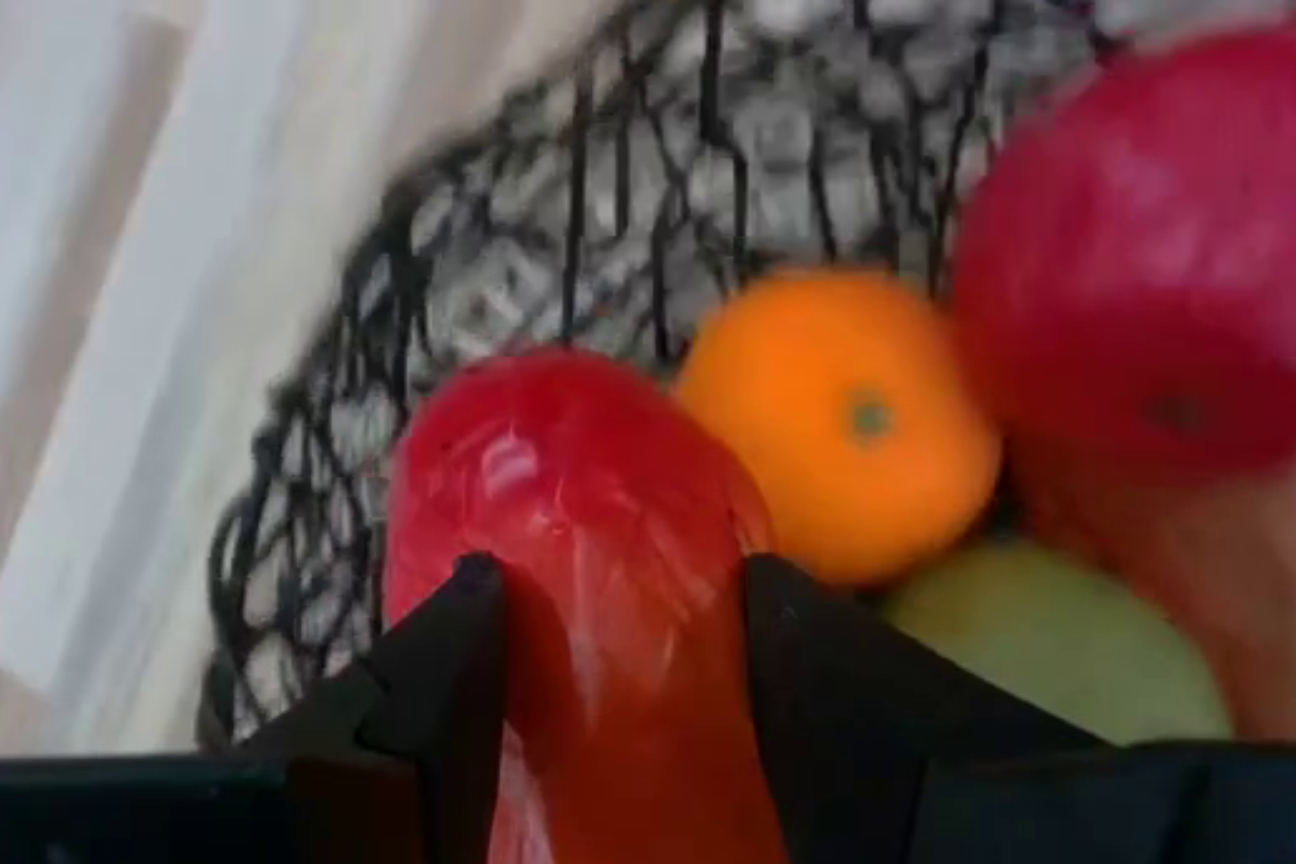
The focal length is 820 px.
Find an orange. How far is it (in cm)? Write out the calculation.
Pixel: (835, 423)
Opposite edges: (757, 282), (941, 552)
Size in pixels = √((941 - 757)² + (552 - 282)²) = 327 px
Real size ≈ 7.3 cm
Depth = focal length · real size / size in pixels = 820 · 7.3 / 327 = 18.3 cm
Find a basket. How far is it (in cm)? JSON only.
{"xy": [483, 300], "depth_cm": 27.8}
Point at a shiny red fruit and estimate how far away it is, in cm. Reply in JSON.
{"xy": [583, 571], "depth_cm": 9.8}
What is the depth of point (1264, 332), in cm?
12.5
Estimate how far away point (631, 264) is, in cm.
26.7
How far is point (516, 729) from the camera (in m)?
0.10
